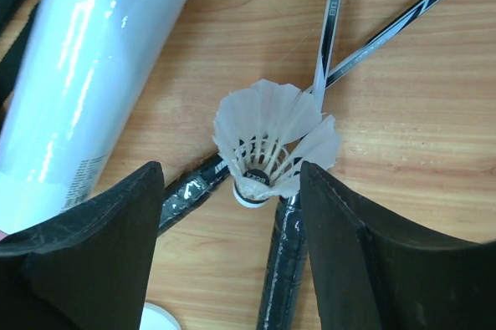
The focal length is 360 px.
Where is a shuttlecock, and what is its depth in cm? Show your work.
Position in the image: (267, 138)
Edge pixels: (223, 159), (332, 117)
Apparent span = sqrt((332 - 223)^2 + (159 - 117)^2) = 117 px
True span ≈ 6.2 cm
Distance = focal length * true span / apparent span = 360 * 6.2 / 117 = 19.1 cm
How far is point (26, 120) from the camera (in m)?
0.199
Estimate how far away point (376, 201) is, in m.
0.235
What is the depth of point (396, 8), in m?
0.193
